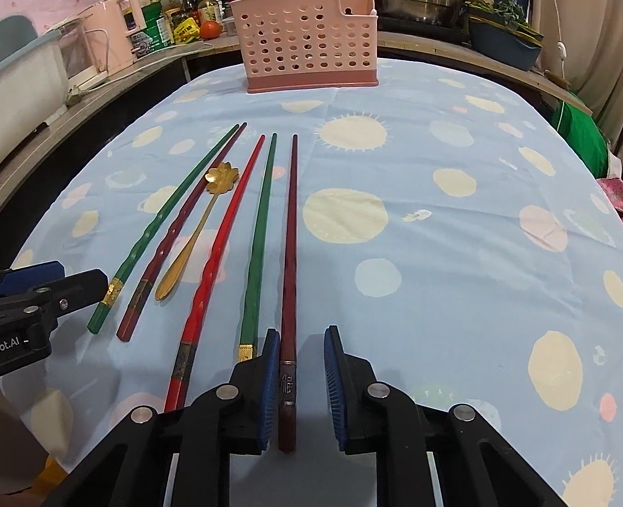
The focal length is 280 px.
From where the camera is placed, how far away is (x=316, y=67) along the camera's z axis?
31.7 centimetres

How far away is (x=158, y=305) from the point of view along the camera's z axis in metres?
0.144

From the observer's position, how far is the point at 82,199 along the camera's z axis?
229 millimetres

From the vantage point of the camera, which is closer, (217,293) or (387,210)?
(217,293)

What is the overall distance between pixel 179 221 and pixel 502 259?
21.3 cm

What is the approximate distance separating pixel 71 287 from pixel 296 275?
4.85 inches

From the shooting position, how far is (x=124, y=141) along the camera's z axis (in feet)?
1.003

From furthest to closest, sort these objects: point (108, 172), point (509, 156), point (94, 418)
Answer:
point (108, 172), point (509, 156), point (94, 418)

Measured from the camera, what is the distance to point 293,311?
13.5 centimetres

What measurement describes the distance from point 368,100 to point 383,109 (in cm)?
3.2

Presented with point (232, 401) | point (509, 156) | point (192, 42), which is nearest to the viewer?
point (232, 401)

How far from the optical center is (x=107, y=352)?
125 millimetres

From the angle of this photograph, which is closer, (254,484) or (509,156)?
(254,484)

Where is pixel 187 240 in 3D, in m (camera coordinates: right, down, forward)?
(-0.081, -0.009, 0.173)

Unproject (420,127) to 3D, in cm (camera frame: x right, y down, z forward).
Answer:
(10.7, -12.4, 24.2)

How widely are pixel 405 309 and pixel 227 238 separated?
112 millimetres

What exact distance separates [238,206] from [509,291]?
18.0cm

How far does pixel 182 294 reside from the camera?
0.482 ft

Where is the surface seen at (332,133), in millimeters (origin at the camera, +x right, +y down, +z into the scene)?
(20, -110, 242)

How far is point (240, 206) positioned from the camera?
0.617ft

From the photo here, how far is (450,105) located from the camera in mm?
285

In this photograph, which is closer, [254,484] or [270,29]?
[254,484]

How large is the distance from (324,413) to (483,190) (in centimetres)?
18.7
